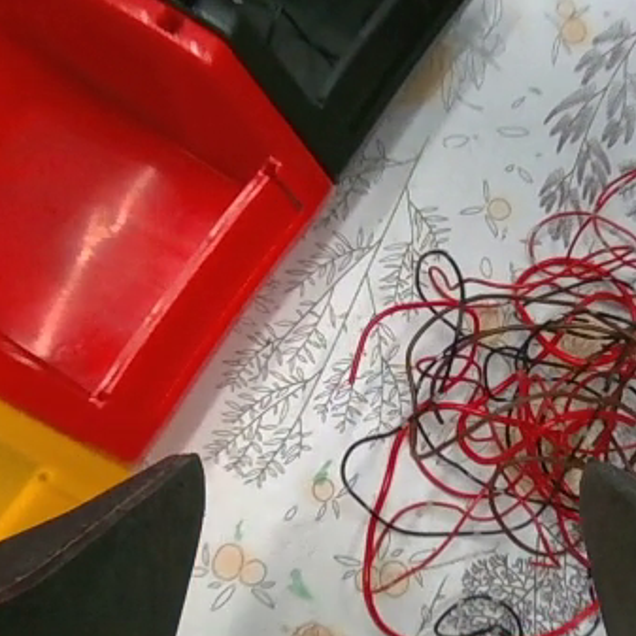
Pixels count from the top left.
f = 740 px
Operator: Moving the black plastic bin at (x=331, y=14) toward the red plastic bin at (x=59, y=187): is that a move to the left or to the right in this view?
Robot: Left.
Operator: Toward the red plastic bin at (x=59, y=187) in the image: is the black plastic bin at (x=331, y=14) moved up or down?
Robot: Down.
Operator: Is advancing the gripper 20 in too little to take its fingertips up to the black plastic bin at (x=331, y=14)? True or false?
Robot: False.
